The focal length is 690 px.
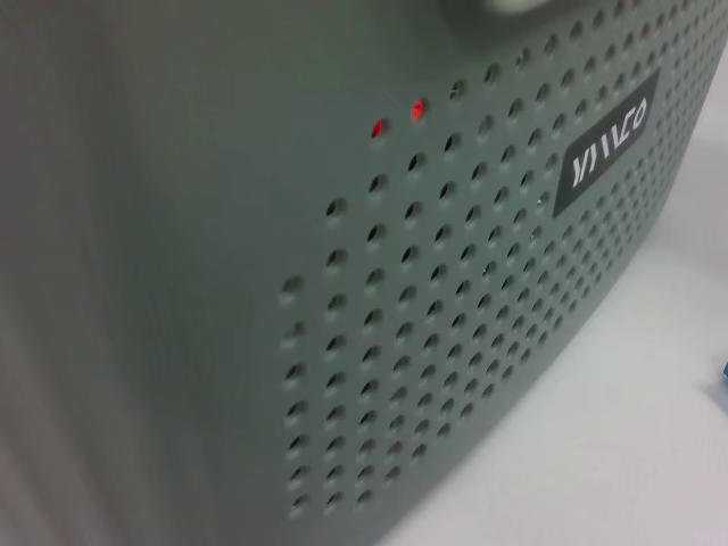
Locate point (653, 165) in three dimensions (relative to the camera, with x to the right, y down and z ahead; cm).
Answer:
(10.5, -4.0, 24.8)

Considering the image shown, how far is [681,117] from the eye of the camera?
10.31 inches

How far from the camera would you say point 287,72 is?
91 millimetres

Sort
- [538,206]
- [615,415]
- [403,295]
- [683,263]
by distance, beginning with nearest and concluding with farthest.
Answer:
[403,295], [538,206], [615,415], [683,263]

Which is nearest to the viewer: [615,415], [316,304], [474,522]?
[316,304]

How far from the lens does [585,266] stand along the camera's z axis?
225 millimetres

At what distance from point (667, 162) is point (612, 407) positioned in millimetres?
98

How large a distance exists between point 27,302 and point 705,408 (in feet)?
0.787

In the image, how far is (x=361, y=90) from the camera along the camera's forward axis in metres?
0.103

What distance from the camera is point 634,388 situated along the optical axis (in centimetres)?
26.1

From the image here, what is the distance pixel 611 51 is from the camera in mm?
164

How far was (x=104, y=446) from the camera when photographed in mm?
109

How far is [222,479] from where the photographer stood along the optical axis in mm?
125

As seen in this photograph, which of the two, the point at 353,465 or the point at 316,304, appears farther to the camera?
the point at 353,465

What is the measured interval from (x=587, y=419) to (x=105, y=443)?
0.187 meters

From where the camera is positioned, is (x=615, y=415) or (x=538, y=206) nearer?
(x=538, y=206)

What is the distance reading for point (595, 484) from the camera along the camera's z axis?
8.96 inches

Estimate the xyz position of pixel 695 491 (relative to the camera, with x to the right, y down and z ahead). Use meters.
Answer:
(0.109, 0.070, 0.226)

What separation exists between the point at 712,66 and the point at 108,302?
0.896ft

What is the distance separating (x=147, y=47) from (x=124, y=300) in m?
0.034

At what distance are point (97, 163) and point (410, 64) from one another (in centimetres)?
5.1

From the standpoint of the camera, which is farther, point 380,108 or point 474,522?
point 474,522

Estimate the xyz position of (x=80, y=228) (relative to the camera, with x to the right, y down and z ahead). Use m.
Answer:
(-0.033, -0.006, 0.084)
